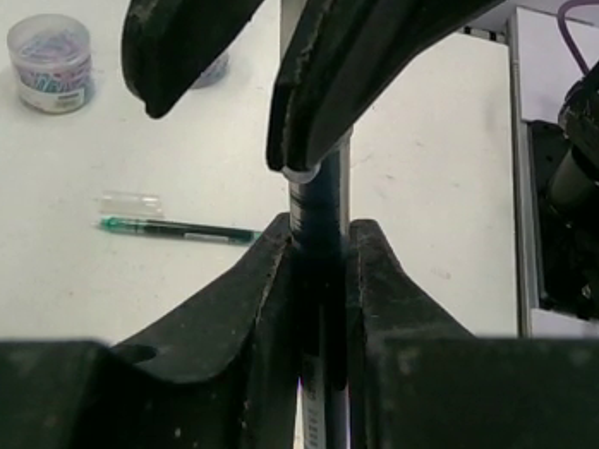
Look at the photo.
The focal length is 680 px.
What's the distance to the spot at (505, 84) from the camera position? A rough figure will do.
0.65 meters.

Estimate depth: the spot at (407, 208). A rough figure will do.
0.53 meters.

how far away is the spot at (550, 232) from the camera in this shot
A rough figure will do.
0.52 meters.

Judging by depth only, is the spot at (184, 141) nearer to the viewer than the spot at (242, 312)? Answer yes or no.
No.

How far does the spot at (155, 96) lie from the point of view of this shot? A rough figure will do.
0.08 meters.

